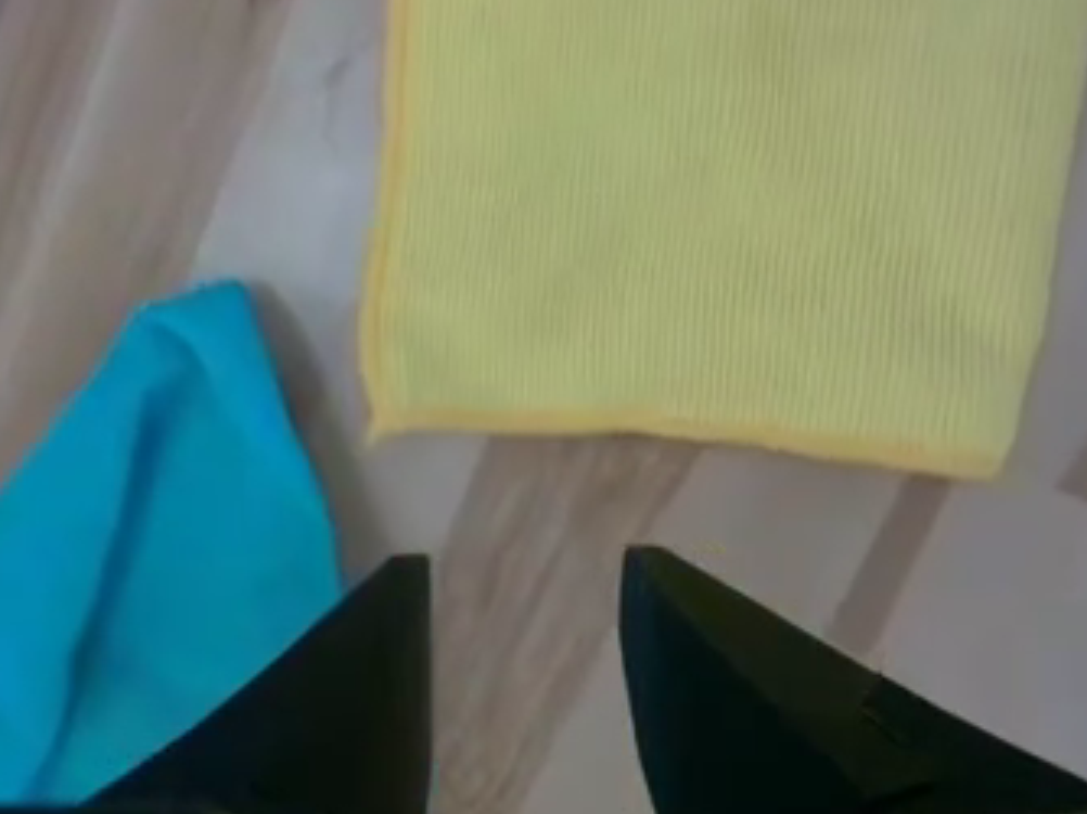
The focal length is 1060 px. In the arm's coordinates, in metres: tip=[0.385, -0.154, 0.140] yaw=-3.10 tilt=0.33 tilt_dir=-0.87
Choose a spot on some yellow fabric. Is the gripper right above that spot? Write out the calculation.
Yellow fabric: pixel (743, 14)
Spot straight below the gripper: (595, 443)
Error right in the picture ≈ 0.032 m
Error up in the picture ≈ 0.095 m
Picture right, in the arm's axes = (cos(yaw), sin(yaw)) = (cos(-3.10), sin(-3.10)) = (-0.999, -0.042)
Picture up, in the arm's axes = (-sin(yaw), cos(yaw)) = (0.042, -0.999)
Move = error right · picture right + error up · picture up = 0.032 · (-0.999, -0.042) + 0.095 · (0.042, -0.999) = (-0.028, -0.096) m
New position = tip + move = (0.385, -0.154) + (-0.028, -0.096) = (0.357, -0.250) m
Distance to move = √((-0.028)² + (-0.096)²) = 0.100 m
Lined up (within 0.02 m)? 0.100 ≥ 0.02, so no
